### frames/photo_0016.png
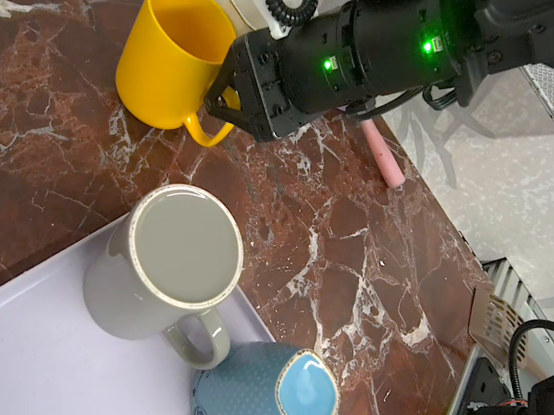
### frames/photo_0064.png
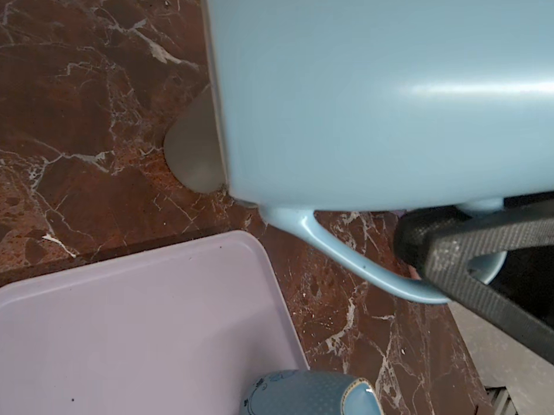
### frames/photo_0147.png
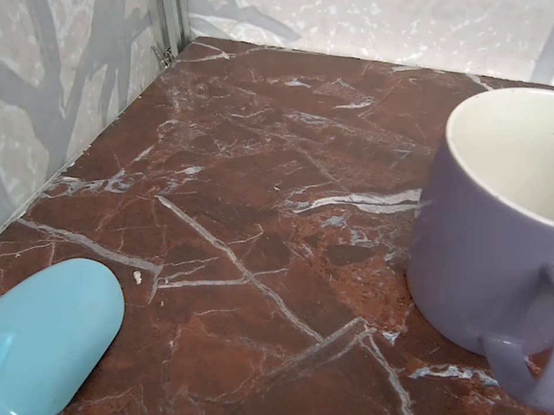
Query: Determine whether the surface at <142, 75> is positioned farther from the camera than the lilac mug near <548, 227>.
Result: yep
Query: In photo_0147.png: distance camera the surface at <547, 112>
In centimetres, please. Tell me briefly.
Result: Close to 18.9 cm.
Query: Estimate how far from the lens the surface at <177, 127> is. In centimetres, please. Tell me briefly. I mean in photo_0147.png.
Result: Close to 31.9 cm.
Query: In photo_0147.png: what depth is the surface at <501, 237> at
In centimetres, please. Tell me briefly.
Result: Somewhere near 14.4 cm.
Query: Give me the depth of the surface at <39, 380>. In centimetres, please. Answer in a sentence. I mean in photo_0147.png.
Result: The surface at <39, 380> sits about 15.8 cm away.
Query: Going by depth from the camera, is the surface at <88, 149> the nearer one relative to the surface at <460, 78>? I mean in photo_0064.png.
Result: nope
